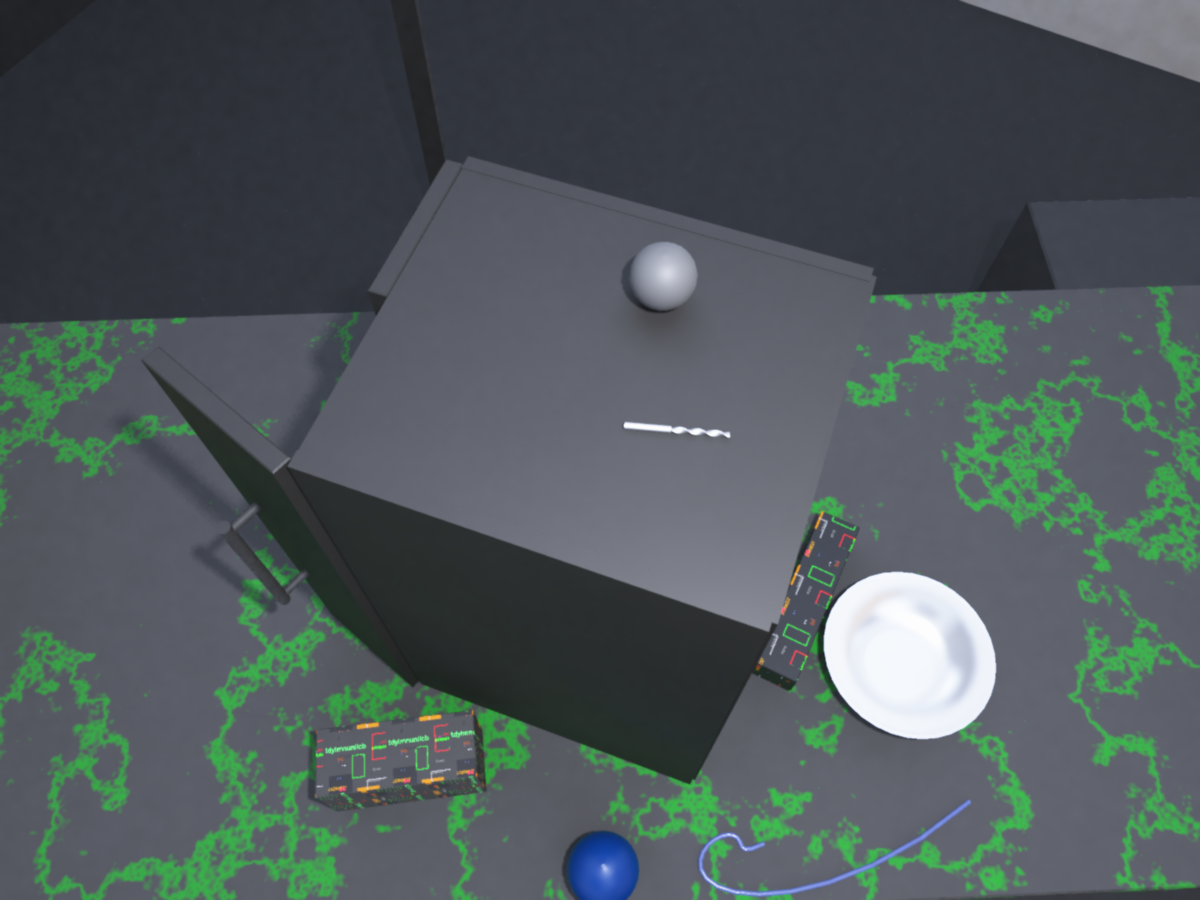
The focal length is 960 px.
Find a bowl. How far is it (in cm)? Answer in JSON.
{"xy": [909, 655], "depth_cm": 101.5}
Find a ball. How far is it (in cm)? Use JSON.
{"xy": [603, 867], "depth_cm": 85.8}
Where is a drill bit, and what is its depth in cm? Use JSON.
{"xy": [674, 429], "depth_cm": 57.6}
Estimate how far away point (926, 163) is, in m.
2.625
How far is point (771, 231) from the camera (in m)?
2.509
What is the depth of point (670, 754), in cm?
86.9
